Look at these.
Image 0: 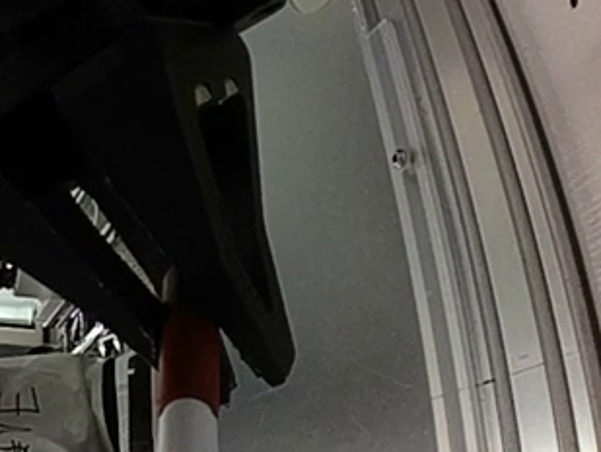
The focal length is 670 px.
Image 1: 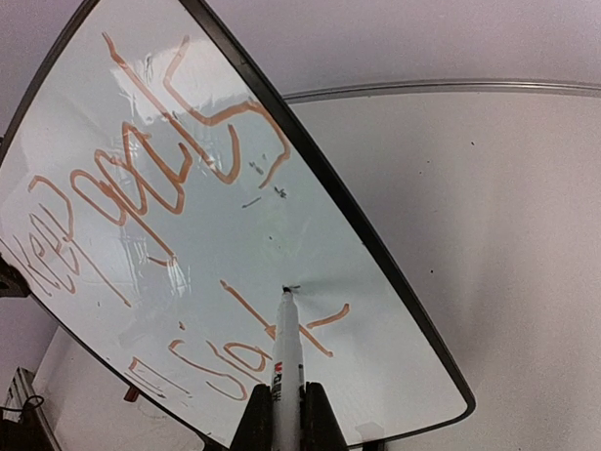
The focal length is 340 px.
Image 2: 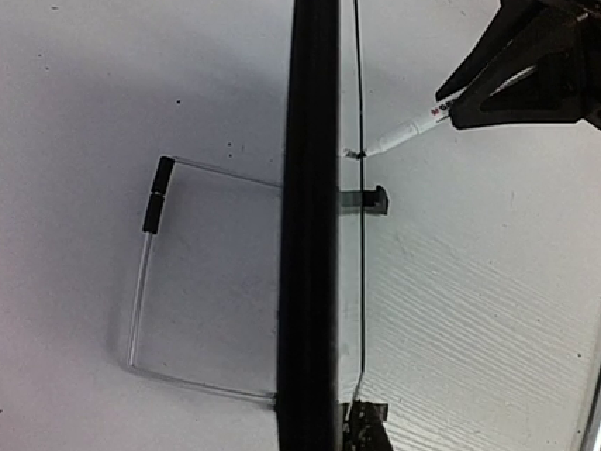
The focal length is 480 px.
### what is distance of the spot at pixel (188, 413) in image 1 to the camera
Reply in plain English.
It's roughly 219 mm from the lens.

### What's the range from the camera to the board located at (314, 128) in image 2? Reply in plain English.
Around 49 mm.

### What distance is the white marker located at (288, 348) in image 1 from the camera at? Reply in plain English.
Estimated at 102 mm.

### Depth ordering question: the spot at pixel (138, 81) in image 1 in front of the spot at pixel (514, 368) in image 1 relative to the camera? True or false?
true

